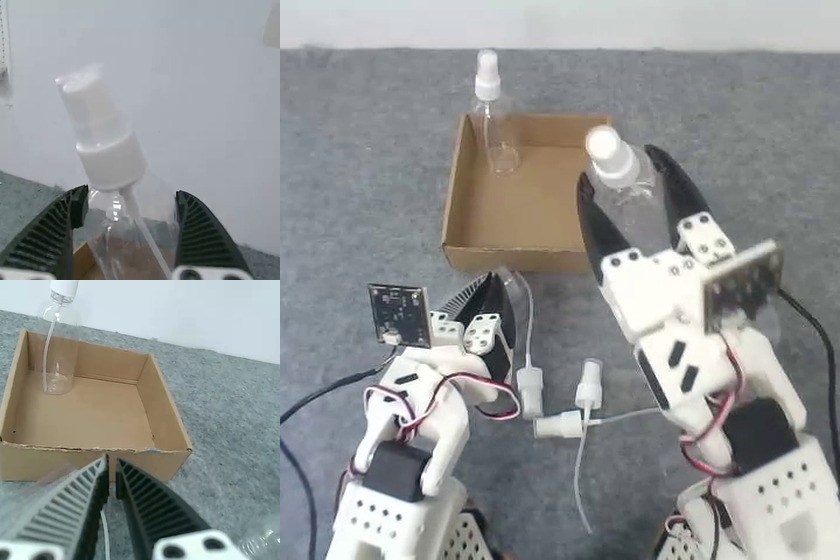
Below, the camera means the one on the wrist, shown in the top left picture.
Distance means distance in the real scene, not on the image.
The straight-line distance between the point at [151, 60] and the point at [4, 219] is 402 millimeters.
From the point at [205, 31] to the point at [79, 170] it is 367 millimeters.
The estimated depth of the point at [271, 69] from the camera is 386 millimeters.
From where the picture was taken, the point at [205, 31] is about 408 millimeters away.
